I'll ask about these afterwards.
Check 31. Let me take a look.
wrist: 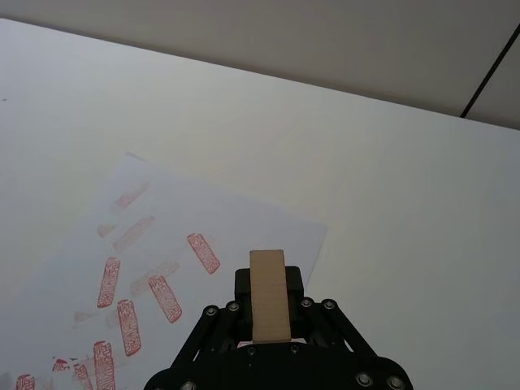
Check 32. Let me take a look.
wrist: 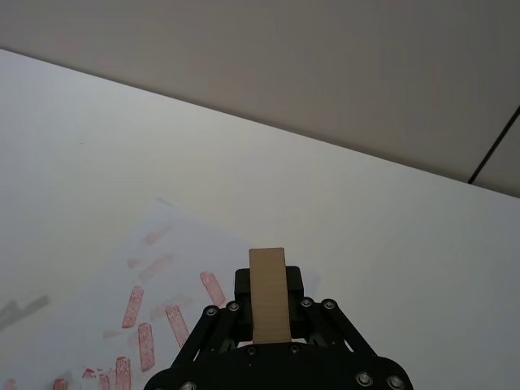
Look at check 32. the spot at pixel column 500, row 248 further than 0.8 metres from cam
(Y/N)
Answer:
N
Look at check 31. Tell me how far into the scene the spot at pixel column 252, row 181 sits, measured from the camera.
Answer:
0.302 metres
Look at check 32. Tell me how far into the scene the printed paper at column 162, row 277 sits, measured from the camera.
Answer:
0.322 metres
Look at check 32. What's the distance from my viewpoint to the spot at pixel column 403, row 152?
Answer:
0.415 metres
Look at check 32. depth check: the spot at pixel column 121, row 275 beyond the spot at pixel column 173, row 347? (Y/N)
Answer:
Y
